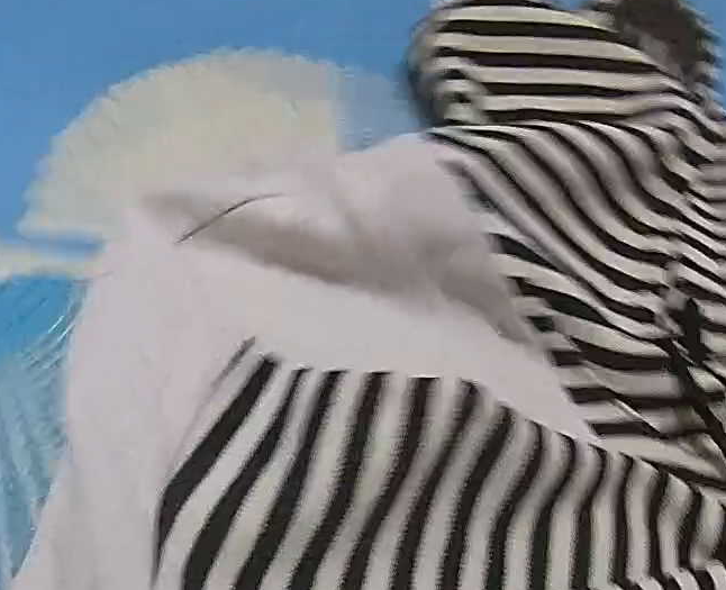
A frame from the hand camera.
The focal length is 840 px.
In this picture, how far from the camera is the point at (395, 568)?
252mm

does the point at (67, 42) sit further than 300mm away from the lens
yep

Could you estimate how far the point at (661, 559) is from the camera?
286mm

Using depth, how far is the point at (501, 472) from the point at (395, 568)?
52mm

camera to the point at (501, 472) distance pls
277mm

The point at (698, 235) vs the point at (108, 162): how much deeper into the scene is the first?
54mm

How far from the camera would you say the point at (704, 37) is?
439mm

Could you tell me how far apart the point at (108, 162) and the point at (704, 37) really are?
335mm

